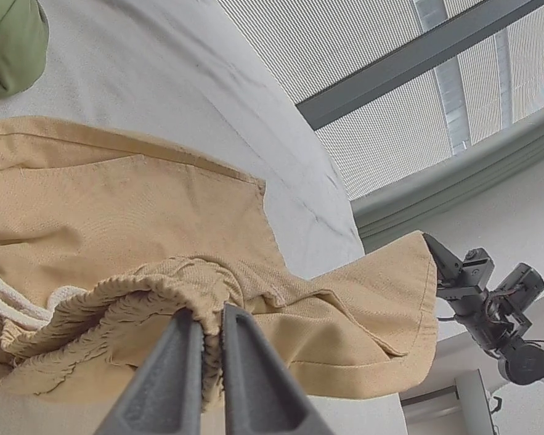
> The spot at (225, 31) or the spot at (335, 227): which one is farther away from the camera?
The spot at (335, 227).
> So how far is the spot at (312, 143) from the spot at (335, 227)?
Approx. 43.6 centimetres.
> The spot at (225, 156) is it farther from camera than the spot at (76, 239)?
Yes.
